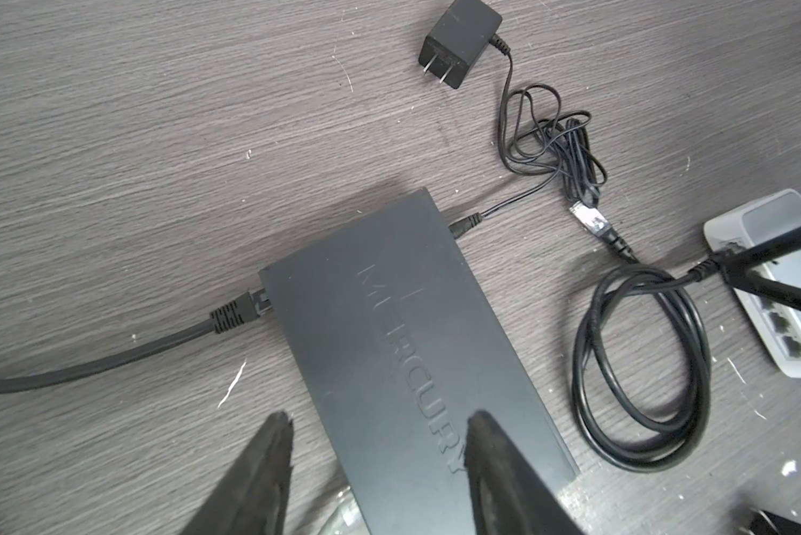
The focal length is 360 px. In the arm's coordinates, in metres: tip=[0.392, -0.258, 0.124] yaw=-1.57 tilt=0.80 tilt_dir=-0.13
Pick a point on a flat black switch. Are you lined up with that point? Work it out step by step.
Flat black switch: pixel (405, 346)
Going straight down, the gripper lands at: (347, 402)
Gap right in the picture ≈ 0.030 m
Gap up in the picture ≈ 0.024 m
Picture right, in the arm's axes = (cos(yaw), sin(yaw)) = (cos(-1.57), sin(-1.57)) = (0.001, -1.000)
Picture up, in the arm's axes = (-sin(yaw), cos(yaw)) = (1.000, 0.001)
Move = gap right · picture right + gap up · picture up = 0.030 · (0.001, -1.000) + 0.024 · (1.000, 0.001) = (0.024, -0.030) m
Goal = tip + move = (0.392, -0.258) + (0.024, -0.030) = (0.416, -0.288) m
Length of the move = √(0.024² + (-0.030)²) = 0.038 m
Lined up (within 0.02 m)? 0.038 ≥ 0.02, so no
